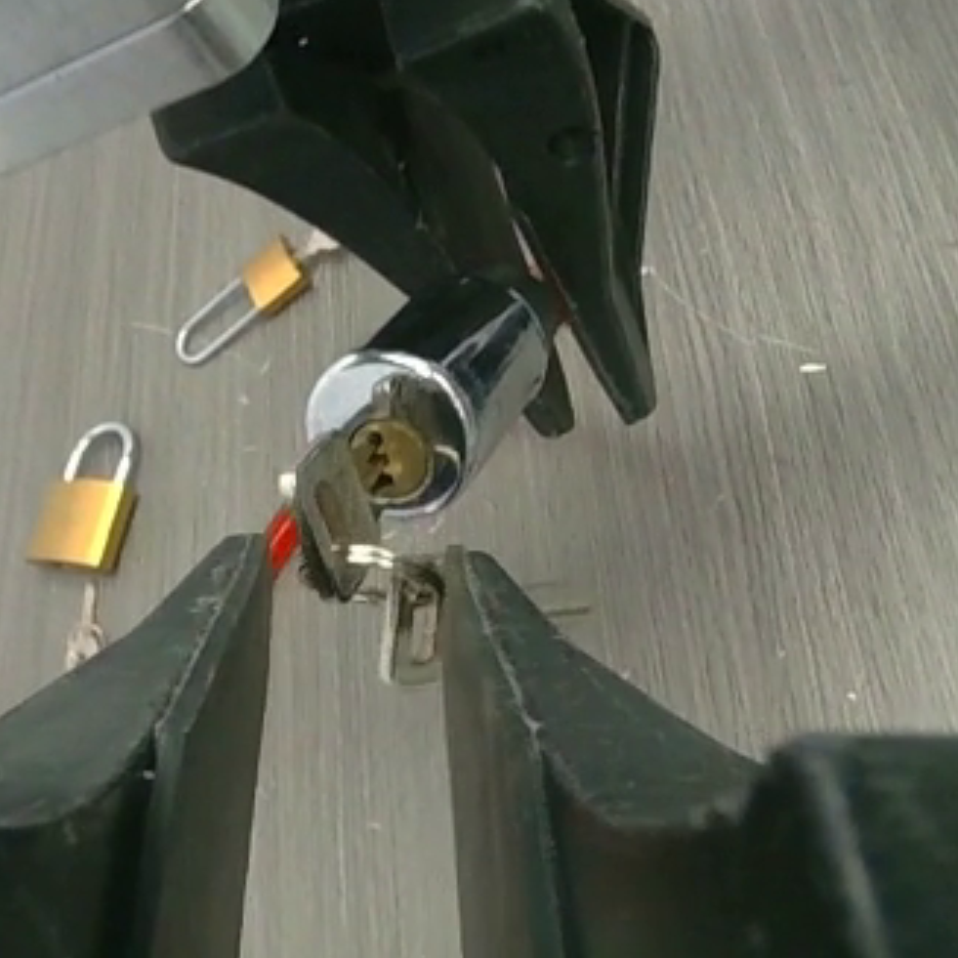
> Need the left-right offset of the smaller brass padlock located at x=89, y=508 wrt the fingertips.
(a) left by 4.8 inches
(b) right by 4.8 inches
(a) left by 4.8 inches
